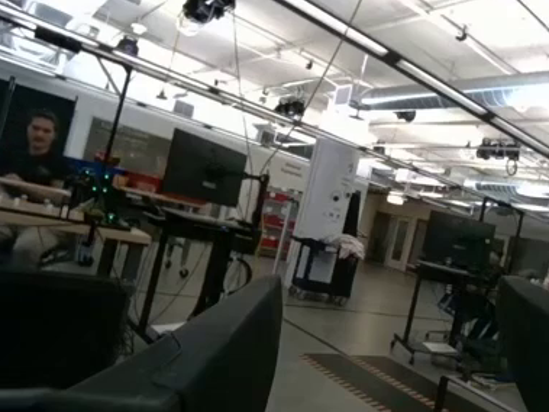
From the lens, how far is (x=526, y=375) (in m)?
0.084

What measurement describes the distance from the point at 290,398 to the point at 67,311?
1.183 m

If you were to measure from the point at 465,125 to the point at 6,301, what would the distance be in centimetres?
431.9

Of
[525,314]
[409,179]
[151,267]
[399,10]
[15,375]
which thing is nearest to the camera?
[525,314]

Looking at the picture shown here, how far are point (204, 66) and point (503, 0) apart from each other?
3061 millimetres

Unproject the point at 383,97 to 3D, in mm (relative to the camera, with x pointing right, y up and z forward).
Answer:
(1138, 1126, 4800)

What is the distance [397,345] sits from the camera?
3.714 meters

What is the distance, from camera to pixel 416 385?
2.928 m

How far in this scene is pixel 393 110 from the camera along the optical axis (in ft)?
15.787

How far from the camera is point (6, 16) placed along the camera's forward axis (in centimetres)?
321.8

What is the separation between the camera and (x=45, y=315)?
2308mm

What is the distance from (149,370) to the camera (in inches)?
2.61

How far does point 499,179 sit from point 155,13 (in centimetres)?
370.7

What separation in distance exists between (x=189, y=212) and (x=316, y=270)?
191.4cm

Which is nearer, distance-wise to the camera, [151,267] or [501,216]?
[151,267]

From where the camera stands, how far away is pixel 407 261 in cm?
477.8

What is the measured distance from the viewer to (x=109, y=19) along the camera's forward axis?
15.147 ft

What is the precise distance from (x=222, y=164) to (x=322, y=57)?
86.81 inches

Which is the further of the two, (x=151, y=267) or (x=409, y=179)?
(x=409, y=179)

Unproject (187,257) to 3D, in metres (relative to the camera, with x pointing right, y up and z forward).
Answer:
(-0.679, -0.416, 3.932)

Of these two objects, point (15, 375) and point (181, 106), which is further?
point (181, 106)

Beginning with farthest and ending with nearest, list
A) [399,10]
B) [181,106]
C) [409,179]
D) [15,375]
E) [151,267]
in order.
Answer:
[409,179]
[181,106]
[399,10]
[151,267]
[15,375]

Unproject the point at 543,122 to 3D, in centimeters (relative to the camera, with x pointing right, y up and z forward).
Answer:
(281.3, 87.9, 454.4)
